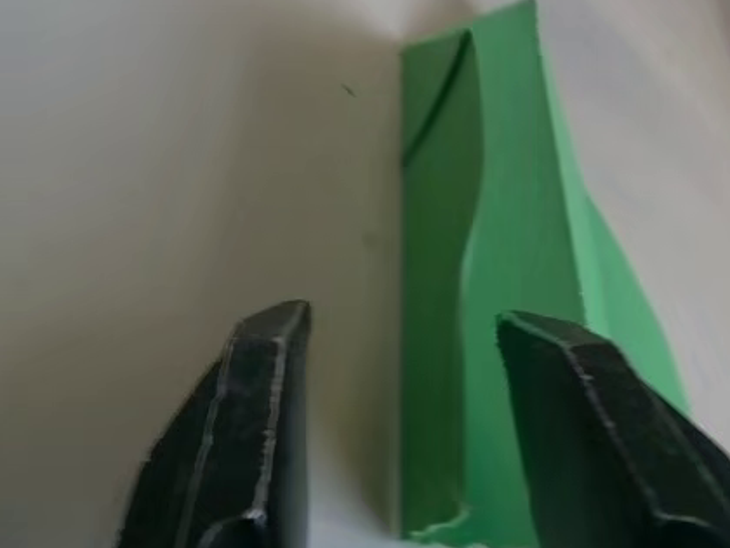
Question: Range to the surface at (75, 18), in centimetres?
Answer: 10.3cm

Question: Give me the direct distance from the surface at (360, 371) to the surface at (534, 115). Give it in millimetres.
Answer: 61mm

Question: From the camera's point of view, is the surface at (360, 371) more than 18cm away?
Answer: No

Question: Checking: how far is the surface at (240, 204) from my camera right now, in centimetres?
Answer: 11.4cm

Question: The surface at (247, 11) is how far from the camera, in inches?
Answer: 5.1in

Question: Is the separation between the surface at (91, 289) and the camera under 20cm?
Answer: Yes

